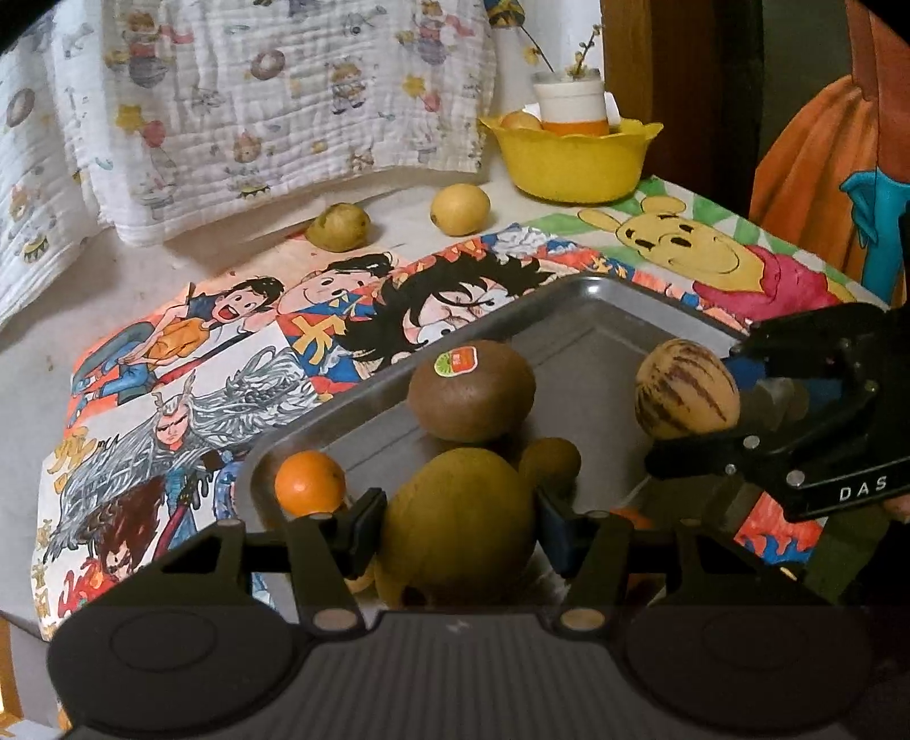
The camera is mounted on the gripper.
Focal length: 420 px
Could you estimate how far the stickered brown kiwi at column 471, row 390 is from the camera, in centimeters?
19.5 cm.

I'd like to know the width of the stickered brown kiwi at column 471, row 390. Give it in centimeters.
Around 6.3 cm, I'd say.

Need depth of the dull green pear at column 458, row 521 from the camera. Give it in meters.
About 0.123 m from the camera.

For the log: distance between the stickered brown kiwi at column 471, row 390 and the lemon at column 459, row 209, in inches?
About 10.5 in, straight-line.

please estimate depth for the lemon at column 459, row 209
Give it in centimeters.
About 39.1 cm from the camera.

